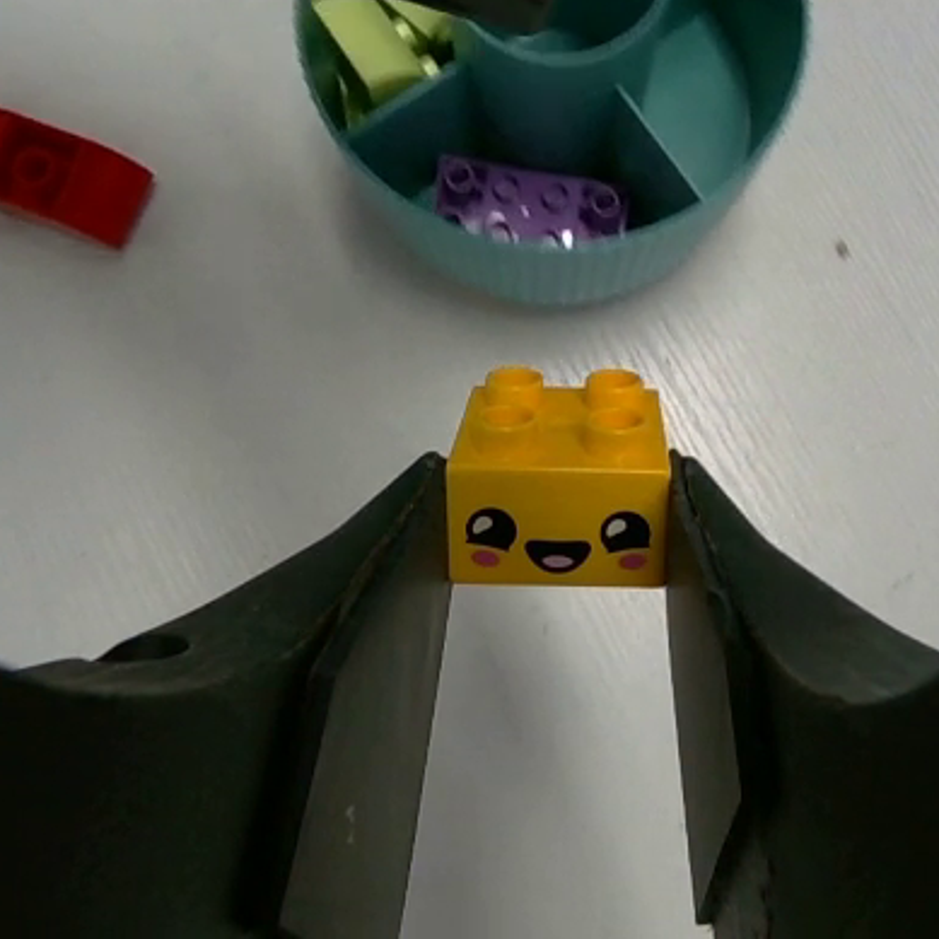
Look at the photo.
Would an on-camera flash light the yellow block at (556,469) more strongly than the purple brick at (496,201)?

yes

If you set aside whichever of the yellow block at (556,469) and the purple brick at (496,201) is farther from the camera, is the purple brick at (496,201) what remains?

no

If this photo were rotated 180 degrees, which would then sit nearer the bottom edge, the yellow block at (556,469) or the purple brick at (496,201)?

the purple brick

